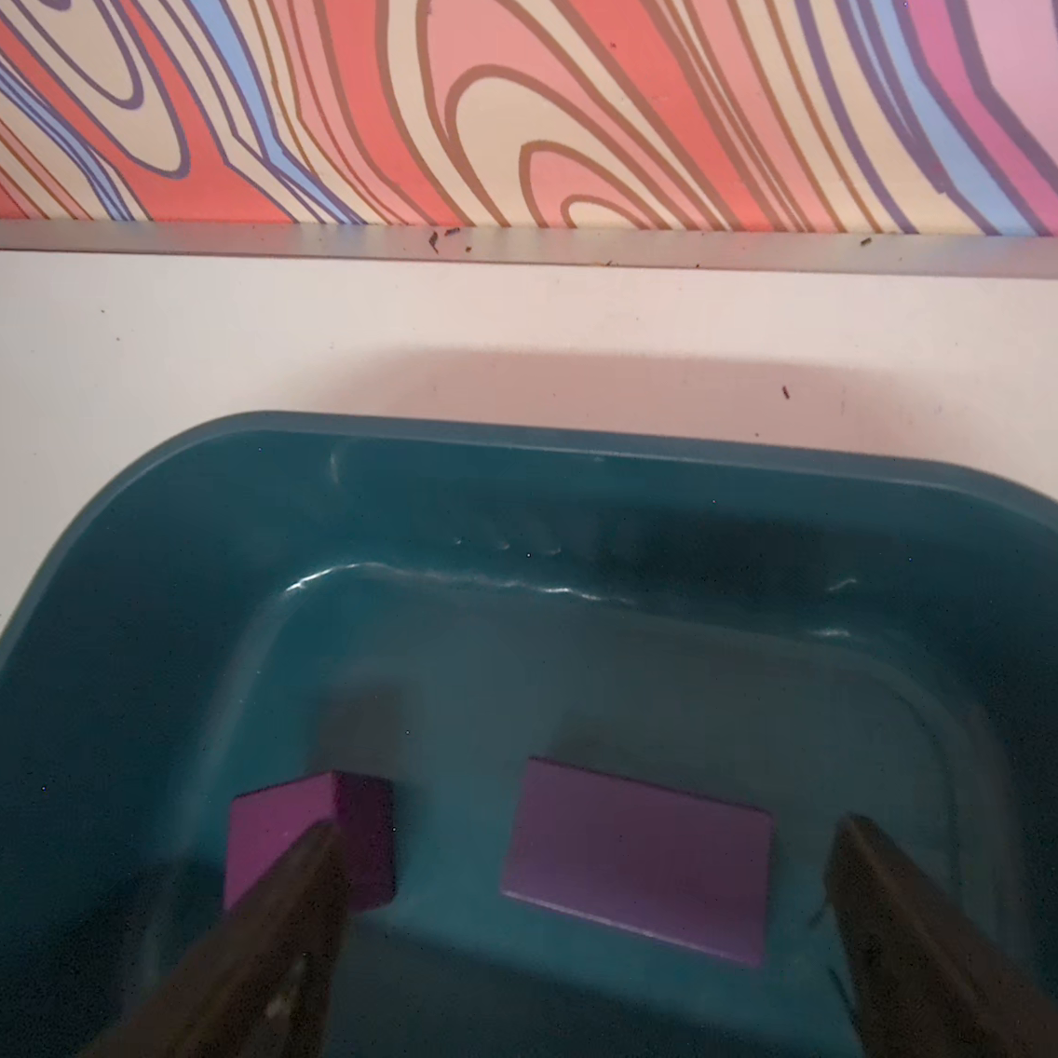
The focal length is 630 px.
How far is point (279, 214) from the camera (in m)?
0.324
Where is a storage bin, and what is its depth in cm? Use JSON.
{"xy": [687, 482], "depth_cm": 13.9}
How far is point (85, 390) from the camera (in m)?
0.277
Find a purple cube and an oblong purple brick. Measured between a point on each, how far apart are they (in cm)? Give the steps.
Purple cube: at (272, 830), depth ≈ 15.2 cm
Oblong purple brick: at (636, 860), depth ≈ 14.6 cm
Difference in the image plane ≈ 8.8 cm
Depth difference = 15.2 - 14.6 = 0.6 cm
Distance = √(difference in the image plane² + depth difference²) = √(8.8² + 0.6²) = 8.8 cm
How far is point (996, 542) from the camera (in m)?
0.122
